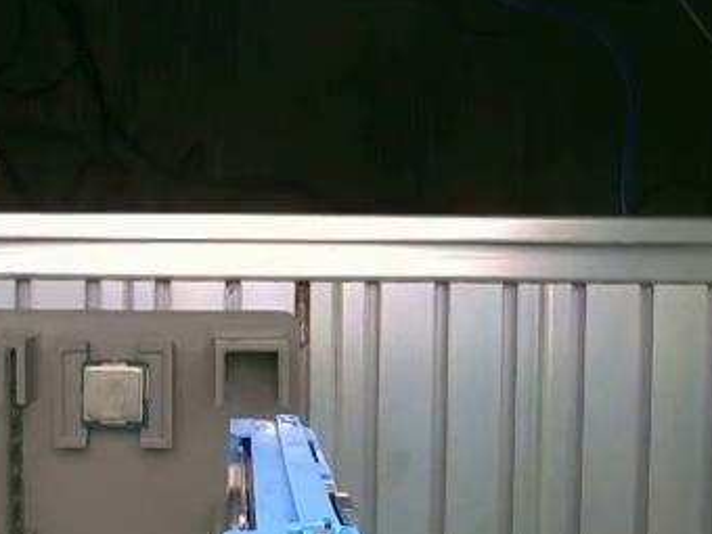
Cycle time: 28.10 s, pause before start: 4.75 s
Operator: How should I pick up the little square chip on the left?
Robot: Gently, by its edges.
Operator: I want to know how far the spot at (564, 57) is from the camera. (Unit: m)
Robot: 1.38
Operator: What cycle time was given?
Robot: The cycle time was 28.10 s.
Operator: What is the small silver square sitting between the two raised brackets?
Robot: It looks like a computer processor chip with a metal lid on a green base.
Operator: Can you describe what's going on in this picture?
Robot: A grey fixture holding a small metal-topped chip rests on a ribbed silver metal surface, with a bright blue part near the bottom edge. Beyond the metal rail at the back it is very dark, with a few cables faintly visible.
